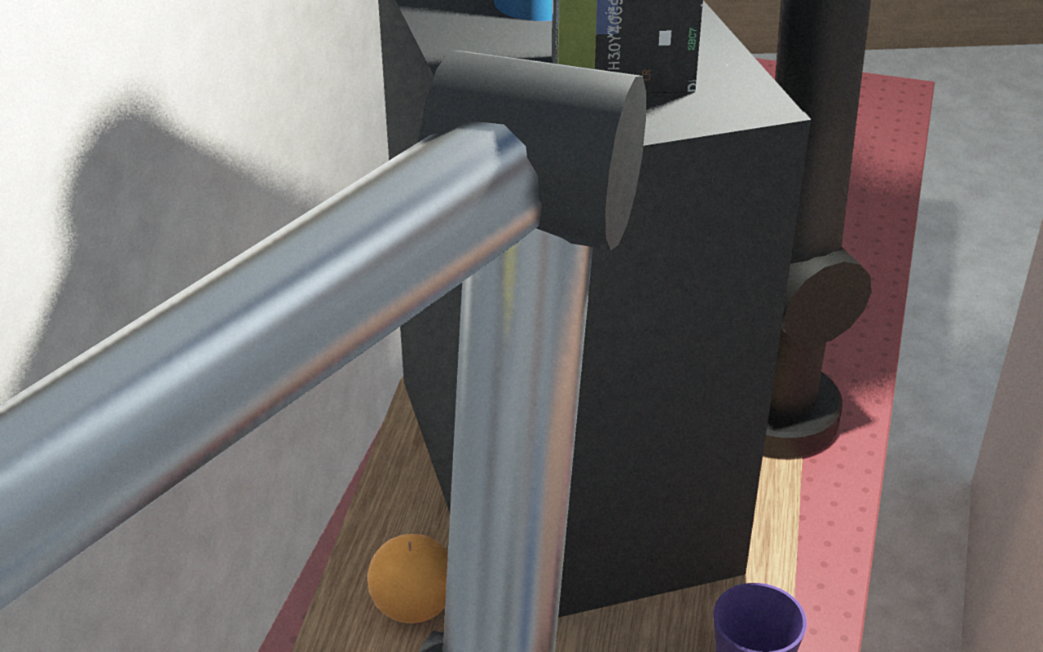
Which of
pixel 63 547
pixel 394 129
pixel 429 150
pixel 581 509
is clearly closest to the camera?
pixel 63 547

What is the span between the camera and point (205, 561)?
189.8 cm

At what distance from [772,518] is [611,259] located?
446 mm

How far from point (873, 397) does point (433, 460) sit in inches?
18.94

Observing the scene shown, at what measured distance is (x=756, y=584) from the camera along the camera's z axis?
3.991 ft

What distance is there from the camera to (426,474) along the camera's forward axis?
1449mm

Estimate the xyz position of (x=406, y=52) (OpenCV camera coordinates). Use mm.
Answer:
(-96, -227, 1192)

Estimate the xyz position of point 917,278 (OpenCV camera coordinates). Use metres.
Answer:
(0.834, -0.100, 3.014)

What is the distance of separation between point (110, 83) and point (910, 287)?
197.1cm

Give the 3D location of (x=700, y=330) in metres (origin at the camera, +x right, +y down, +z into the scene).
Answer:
(0.142, 0.004, 1.137)

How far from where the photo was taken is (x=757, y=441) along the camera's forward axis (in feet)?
4.054

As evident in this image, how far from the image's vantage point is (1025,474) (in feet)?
6.168

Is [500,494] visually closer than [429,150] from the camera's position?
No

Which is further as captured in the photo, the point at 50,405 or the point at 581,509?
the point at 581,509

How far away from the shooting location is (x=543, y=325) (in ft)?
2.948

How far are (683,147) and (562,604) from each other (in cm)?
47.1

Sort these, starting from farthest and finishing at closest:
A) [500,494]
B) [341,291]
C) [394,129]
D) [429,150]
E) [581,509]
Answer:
1. [394,129]
2. [581,509]
3. [500,494]
4. [429,150]
5. [341,291]

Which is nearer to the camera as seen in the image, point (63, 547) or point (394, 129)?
point (63, 547)

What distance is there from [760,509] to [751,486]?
14.9 centimetres

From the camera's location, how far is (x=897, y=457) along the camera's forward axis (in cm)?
258.6

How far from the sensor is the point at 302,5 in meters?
1.889

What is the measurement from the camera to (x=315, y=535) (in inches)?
90.58

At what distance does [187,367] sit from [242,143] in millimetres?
1114
